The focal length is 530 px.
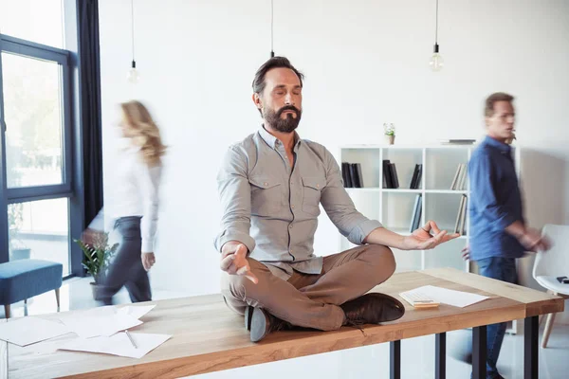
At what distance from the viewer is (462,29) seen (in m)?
4.41

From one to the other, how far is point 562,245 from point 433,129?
1356 millimetres

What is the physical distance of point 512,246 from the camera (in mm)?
2736

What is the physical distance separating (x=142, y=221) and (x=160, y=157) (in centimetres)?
39

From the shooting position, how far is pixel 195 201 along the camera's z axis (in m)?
5.32

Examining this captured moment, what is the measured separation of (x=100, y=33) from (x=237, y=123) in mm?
1816

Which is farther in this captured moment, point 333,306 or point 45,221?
point 45,221

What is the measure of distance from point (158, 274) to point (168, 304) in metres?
3.55

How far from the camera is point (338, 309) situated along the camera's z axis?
1773 mm

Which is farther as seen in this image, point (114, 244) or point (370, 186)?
point (370, 186)

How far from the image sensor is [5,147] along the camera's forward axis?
4934 mm

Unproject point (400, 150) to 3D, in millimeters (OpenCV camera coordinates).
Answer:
(1009, -342, 4609)

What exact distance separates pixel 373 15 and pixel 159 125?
236 centimetres

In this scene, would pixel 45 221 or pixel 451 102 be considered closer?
pixel 451 102

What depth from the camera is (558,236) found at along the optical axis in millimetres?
4082

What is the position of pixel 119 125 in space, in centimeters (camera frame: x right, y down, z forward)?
(-97, -38, 314)

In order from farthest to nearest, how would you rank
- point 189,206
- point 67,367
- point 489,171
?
point 189,206 > point 489,171 > point 67,367

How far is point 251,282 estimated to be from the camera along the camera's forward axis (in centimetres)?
165

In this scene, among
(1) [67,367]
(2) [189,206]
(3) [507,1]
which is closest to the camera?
(1) [67,367]

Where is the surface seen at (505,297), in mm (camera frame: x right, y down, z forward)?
(883, 433, 2117)

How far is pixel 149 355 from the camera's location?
153 cm

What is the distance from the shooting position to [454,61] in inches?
175

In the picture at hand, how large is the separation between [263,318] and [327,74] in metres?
3.56
